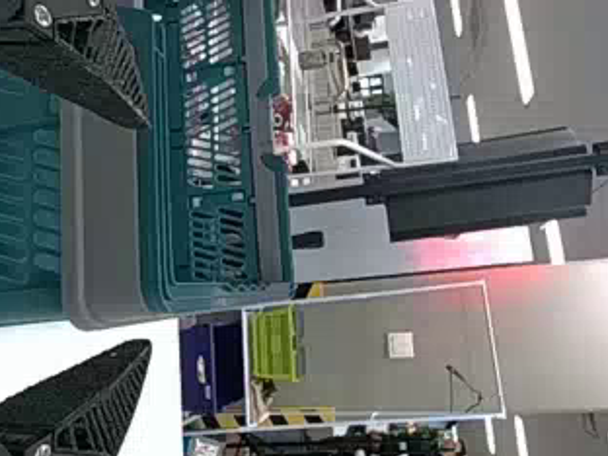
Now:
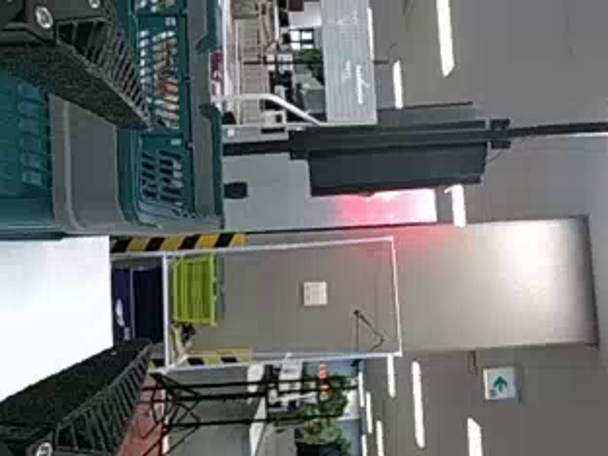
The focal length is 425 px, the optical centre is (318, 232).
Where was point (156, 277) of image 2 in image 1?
[236, 332]
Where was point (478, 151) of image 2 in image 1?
[581, 179]
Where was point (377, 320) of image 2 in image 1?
[473, 376]
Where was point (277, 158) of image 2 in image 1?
[353, 204]
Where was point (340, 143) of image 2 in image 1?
[420, 183]
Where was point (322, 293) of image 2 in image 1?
[408, 344]
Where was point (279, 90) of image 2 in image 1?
[351, 136]
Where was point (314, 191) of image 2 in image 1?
[394, 236]
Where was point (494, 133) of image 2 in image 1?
[598, 158]
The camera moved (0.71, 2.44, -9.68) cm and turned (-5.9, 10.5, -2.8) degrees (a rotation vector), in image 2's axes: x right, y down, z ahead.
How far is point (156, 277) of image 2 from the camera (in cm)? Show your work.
Match in image 1: (236, 332)
Lens distortion: small
Corrected for the turn = (236, 332) rotated by (5.9, -10.5, 2.8) degrees = (150, 285)
Shift in y = 285 - 277 = 8 px, too small to triangulate
Estimated depth ≈ 211.7 cm
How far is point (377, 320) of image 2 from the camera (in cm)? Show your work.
Match in image 1: (473, 376)
Lens distortion: small
Corrected for the turn = (473, 376) rotated by (5.9, -10.5, 2.8) degrees = (381, 328)
Shift in y = 328 - 320 = 8 px, too small to triangulate
Estimated depth ≈ 232.1 cm
